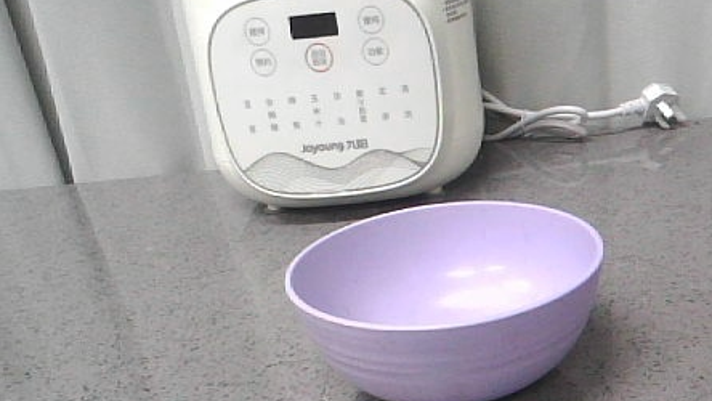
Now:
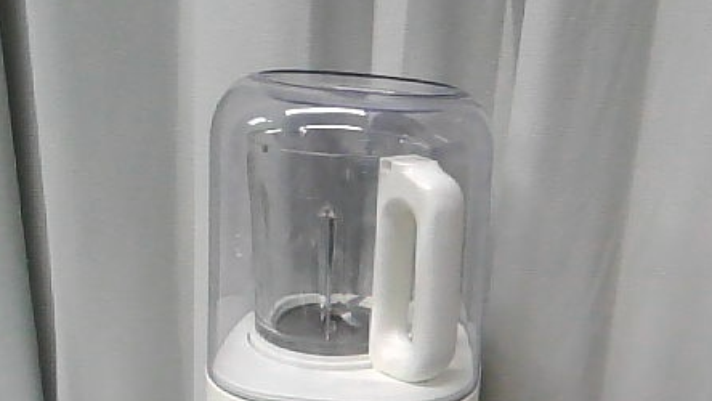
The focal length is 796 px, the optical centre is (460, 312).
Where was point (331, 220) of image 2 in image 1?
out of view
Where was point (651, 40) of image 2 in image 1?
out of view
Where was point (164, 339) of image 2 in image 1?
[147, 34]
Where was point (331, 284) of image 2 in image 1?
out of view
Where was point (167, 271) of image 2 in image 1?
out of view
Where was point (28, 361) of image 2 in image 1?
[21, 84]
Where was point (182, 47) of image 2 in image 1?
out of view
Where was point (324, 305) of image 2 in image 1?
out of view
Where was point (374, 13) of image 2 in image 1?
out of view
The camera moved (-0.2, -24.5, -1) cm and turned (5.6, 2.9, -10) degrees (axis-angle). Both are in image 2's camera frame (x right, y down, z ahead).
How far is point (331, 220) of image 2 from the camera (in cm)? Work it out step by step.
Same point in image 1: out of view, so can't triangulate
Estimated depth ≈ 54.7 cm
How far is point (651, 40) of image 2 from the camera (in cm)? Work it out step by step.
Same point in image 1: out of view, so can't triangulate
Estimated depth ≈ 65.0 cm
